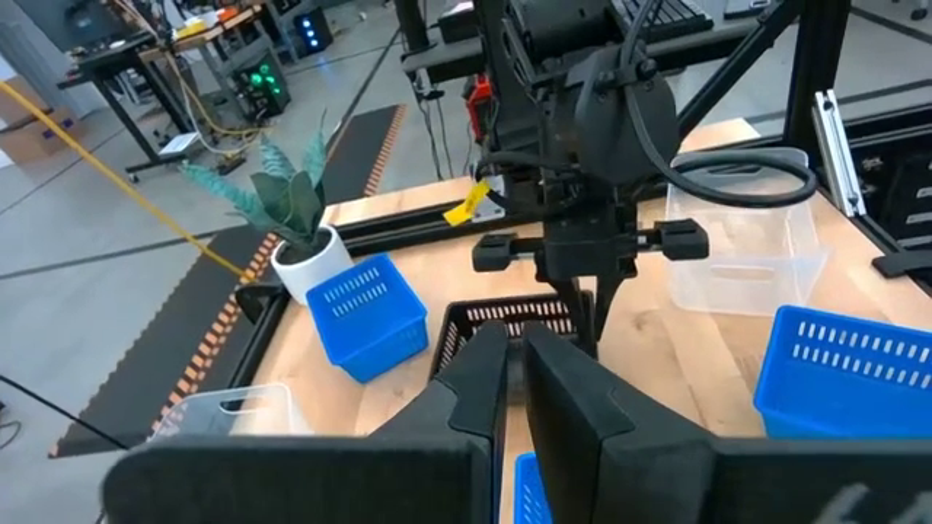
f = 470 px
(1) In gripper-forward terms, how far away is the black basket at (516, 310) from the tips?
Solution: Approximately 359 millimetres
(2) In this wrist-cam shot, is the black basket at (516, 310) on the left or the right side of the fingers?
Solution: Right
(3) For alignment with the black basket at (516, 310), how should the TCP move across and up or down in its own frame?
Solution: 37 millimetres right / 159 millimetres down
